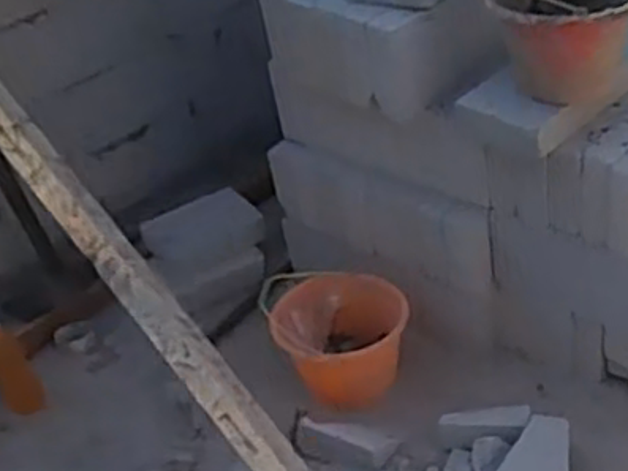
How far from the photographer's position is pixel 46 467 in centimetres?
207.4

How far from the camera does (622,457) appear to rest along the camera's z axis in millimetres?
1994

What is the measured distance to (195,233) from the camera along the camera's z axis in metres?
2.460

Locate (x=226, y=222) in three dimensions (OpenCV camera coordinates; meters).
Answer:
(-0.195, -0.025, 2.481)

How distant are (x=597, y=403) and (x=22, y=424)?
125.9 centimetres

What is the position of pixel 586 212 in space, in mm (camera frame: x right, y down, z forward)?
(533, -49, 1801)

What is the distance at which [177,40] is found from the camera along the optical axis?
2566 millimetres

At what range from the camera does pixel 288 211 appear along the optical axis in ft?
7.631

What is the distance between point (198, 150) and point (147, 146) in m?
0.134

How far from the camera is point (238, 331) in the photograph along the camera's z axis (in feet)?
7.119

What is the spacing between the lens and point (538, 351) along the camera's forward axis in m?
2.039

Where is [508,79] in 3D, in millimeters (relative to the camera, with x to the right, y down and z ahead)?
(387, -307, 1864)

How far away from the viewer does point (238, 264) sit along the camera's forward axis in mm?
2383

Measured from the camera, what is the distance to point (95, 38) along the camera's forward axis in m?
2.469

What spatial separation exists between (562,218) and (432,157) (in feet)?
0.976

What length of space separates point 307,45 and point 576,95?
0.578 meters
